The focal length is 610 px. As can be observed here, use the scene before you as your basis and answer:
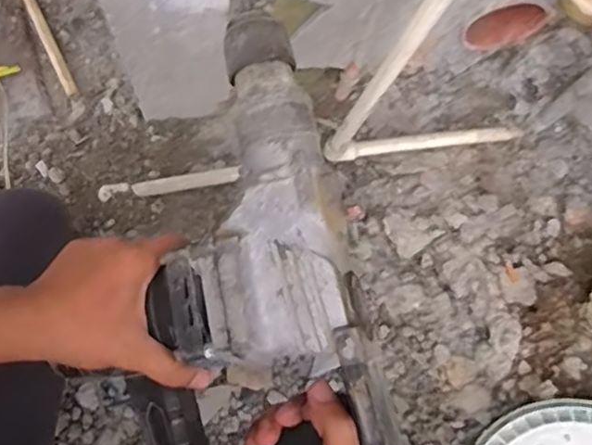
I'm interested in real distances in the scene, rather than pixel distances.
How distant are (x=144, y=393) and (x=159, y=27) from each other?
0.432 meters

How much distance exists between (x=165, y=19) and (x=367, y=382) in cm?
47.3

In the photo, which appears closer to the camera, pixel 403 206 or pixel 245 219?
pixel 245 219

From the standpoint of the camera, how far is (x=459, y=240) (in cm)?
88.7

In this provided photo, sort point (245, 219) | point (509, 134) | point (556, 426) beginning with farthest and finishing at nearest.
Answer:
point (509, 134) > point (556, 426) > point (245, 219)

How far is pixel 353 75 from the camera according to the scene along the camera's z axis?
2.858 feet

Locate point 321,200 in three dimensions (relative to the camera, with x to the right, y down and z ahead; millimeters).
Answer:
(14, -17, 424)

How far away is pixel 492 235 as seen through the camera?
879 mm

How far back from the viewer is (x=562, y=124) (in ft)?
2.848

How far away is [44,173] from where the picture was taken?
860mm

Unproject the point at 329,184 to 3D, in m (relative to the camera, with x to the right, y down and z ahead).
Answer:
(0.020, -0.028, 0.428)

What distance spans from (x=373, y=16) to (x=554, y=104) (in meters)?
0.274

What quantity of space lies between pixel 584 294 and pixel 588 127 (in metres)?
0.213

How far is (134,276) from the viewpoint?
424 millimetres

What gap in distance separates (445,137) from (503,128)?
8.3cm

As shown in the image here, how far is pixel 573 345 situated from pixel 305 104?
1.872 feet

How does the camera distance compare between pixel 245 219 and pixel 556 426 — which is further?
pixel 556 426

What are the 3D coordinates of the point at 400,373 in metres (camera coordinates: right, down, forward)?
(0.127, 0.189, 0.856)

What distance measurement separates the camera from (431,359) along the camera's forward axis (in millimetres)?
860

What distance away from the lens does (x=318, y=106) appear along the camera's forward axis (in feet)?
3.077

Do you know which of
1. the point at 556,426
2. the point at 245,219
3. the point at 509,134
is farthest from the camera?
the point at 509,134

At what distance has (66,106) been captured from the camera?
0.922 metres

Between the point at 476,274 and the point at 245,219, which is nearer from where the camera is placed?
the point at 245,219
